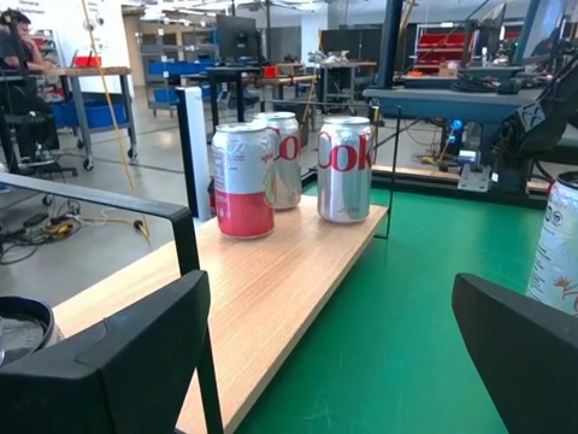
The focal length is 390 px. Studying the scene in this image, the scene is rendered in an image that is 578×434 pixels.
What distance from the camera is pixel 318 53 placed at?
3888mm

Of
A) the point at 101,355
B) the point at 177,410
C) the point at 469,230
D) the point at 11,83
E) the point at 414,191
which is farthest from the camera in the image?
the point at 11,83

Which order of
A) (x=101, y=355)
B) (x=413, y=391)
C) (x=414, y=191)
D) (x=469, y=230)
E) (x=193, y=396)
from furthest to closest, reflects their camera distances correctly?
(x=414, y=191), (x=469, y=230), (x=413, y=391), (x=193, y=396), (x=101, y=355)

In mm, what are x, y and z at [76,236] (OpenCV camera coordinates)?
(-1248, 117, 2304)

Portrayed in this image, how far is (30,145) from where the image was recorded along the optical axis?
3145mm

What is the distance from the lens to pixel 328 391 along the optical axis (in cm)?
29.4

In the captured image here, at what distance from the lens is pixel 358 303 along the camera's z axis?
0.400m

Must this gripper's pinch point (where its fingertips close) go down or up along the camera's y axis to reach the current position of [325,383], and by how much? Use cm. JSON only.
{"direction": "down", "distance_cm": 11.0}

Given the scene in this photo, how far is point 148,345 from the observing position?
0.070m

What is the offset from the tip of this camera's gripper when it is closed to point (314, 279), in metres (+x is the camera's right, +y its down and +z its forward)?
(0.012, 0.039, 0.259)

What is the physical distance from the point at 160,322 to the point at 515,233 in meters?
0.581

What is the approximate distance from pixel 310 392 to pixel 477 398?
12.4 cm

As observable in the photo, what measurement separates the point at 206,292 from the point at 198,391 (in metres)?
0.162

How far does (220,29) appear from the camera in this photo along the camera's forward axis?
10.755 feet

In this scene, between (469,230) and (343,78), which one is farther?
(343,78)

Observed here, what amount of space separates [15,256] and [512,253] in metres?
2.379

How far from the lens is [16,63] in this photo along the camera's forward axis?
2.821m

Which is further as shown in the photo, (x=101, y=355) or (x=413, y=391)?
(x=413, y=391)

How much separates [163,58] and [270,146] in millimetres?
4311

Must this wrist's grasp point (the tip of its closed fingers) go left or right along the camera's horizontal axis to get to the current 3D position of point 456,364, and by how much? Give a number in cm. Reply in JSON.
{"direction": "right", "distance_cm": 12.5}

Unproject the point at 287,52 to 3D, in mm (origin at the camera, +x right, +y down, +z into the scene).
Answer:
(-17, -1697, 4033)

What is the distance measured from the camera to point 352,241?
437 mm

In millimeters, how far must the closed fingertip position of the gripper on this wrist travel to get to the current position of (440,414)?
221

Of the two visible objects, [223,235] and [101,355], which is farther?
[223,235]

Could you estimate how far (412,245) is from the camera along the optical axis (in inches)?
20.52

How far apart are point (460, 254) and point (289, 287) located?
25.7cm

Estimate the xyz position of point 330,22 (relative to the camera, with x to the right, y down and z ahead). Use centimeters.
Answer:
(41.5, -193.7, 387.4)
